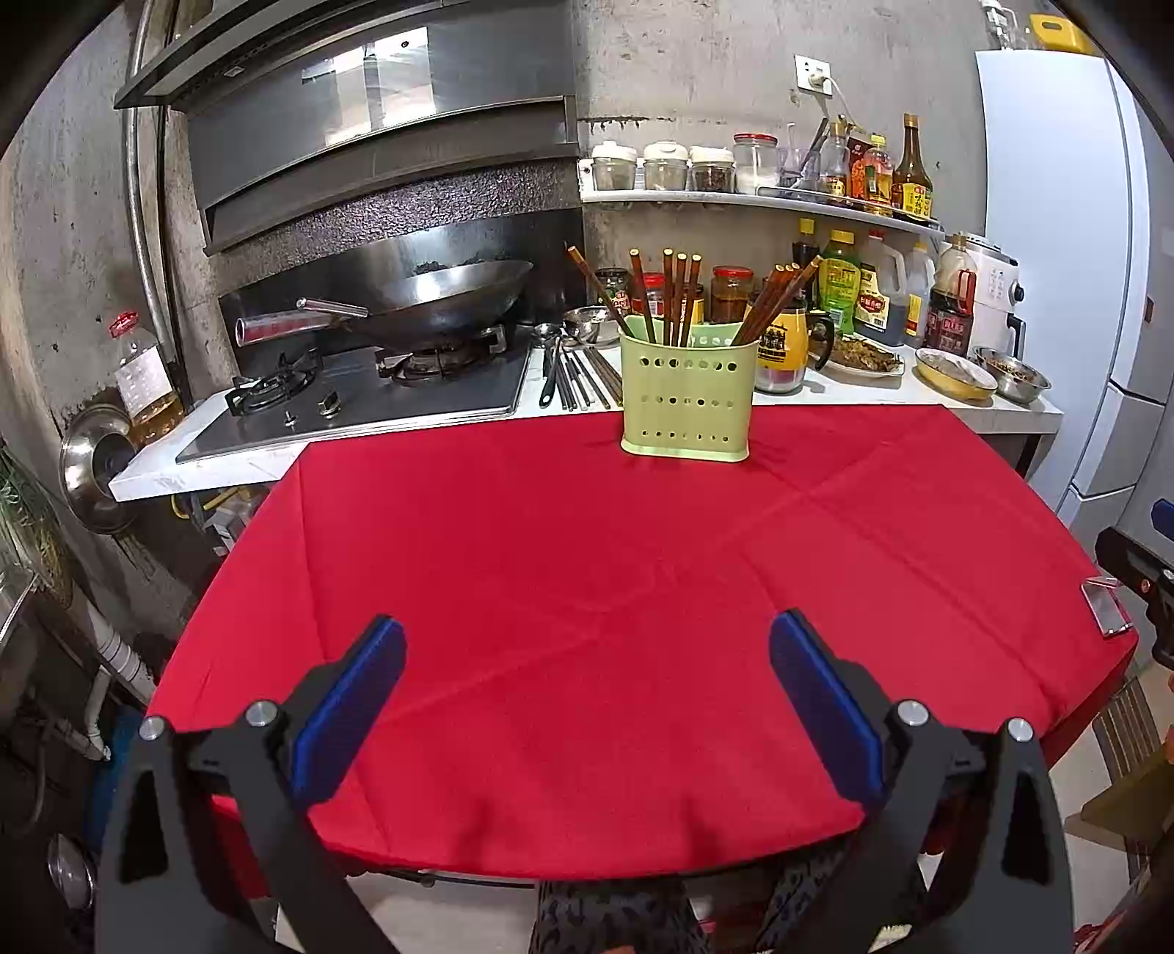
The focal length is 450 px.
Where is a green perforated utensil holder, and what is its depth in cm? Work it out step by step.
Location: (687, 398)
Edge pixels: (623, 385), (752, 396)
Apparent size = √((752 - 623)² + (396 - 385)²) = 129 px
True size ≈ 13.3 cm
Depth = focal length · true size / apparent size = 450 · 13.3 / 129 = 46.4 cm
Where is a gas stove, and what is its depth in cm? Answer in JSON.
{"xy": [360, 392], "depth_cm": 70.3}
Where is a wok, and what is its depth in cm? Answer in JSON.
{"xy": [430, 310], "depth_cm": 57.2}
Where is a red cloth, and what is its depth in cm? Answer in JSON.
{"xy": [588, 713], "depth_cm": 26.1}
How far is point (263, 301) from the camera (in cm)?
82.8
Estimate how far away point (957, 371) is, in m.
0.603
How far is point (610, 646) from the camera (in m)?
0.302
